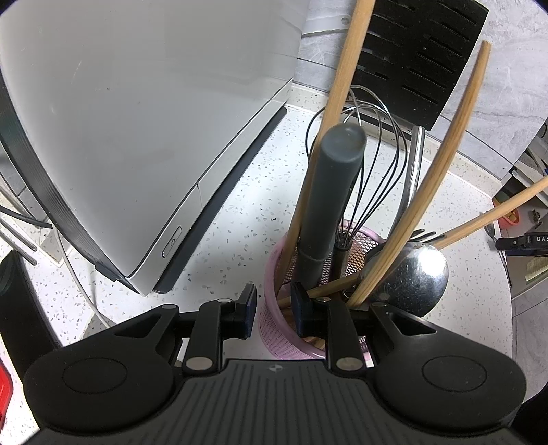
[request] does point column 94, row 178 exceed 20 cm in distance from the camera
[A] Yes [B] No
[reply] B
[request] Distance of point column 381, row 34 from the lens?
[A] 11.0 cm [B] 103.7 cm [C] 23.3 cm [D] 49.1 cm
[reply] C
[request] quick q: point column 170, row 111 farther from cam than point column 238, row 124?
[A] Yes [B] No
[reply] B
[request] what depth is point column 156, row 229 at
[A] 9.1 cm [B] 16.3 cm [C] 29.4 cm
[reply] B
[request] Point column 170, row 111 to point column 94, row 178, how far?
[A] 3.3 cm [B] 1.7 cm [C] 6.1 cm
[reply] C
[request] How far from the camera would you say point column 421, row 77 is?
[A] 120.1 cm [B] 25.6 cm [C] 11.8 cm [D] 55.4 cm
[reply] B
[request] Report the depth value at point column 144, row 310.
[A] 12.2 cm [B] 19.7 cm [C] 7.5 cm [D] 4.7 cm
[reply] B
